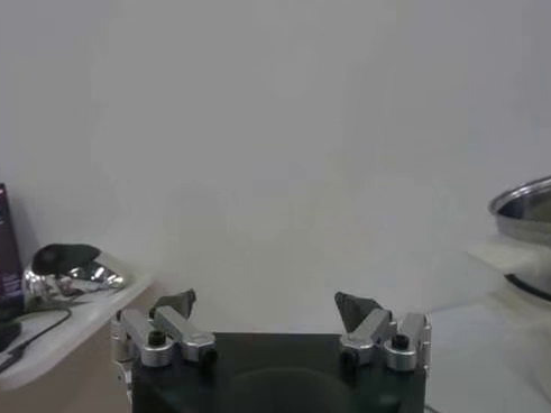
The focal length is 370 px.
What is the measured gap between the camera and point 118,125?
2.275ft

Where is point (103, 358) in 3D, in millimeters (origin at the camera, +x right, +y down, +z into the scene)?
(-369, 326, 767)

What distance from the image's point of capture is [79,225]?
2.388ft

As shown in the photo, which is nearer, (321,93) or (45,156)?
(321,93)

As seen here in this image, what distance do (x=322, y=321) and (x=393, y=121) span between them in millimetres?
387

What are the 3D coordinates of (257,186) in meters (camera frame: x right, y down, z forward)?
(-0.034, -0.036, 0.686)

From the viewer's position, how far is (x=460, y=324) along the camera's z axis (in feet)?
2.00

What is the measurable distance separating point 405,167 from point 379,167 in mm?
44

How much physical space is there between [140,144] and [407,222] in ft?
1.69

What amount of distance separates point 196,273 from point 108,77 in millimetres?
412

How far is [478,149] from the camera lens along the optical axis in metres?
0.64

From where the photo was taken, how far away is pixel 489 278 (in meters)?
0.67

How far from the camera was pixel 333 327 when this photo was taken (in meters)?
0.70

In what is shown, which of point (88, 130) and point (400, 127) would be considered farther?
point (88, 130)

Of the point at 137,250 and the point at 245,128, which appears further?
the point at 137,250

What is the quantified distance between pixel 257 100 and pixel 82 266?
440 millimetres

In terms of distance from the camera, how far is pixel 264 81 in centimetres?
66.1

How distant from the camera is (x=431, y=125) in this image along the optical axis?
0.65m

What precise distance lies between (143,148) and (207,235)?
206mm

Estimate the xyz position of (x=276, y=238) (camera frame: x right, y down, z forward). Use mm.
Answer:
(1, 60, 696)

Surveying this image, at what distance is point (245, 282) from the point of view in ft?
2.34
